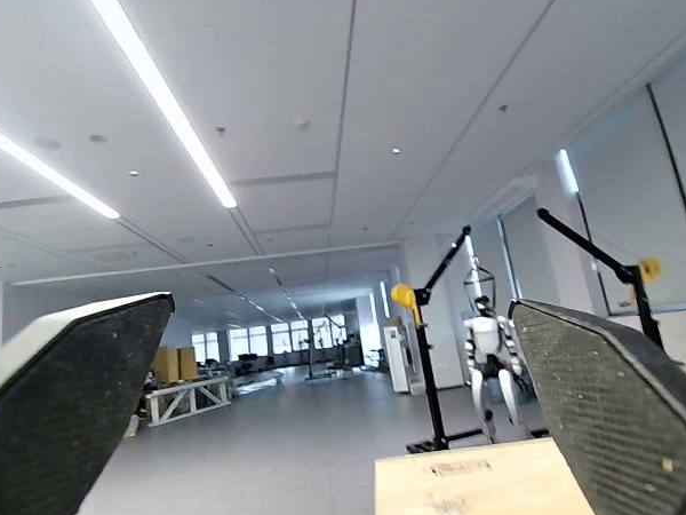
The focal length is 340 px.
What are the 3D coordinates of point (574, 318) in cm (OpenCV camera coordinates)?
(4.6, 1.2, 6.7)

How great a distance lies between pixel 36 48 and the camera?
5.658 ft

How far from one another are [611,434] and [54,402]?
8.8 cm

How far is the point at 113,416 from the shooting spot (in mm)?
70

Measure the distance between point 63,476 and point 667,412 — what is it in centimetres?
8.8

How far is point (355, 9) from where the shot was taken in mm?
1720

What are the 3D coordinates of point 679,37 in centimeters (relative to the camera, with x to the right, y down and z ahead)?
(192.2, -125.6, 197.5)

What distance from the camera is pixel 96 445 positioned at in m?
0.063

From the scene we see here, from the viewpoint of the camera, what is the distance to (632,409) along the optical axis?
49 mm

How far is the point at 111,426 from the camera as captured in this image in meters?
0.068

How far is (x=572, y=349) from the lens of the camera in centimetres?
6.7

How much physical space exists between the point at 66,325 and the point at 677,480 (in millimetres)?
92

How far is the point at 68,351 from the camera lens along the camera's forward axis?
57mm

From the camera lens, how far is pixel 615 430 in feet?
0.170

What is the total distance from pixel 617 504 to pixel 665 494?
1.0 centimetres

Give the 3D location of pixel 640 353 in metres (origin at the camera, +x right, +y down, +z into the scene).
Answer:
(0.046, 0.015, 0.052)
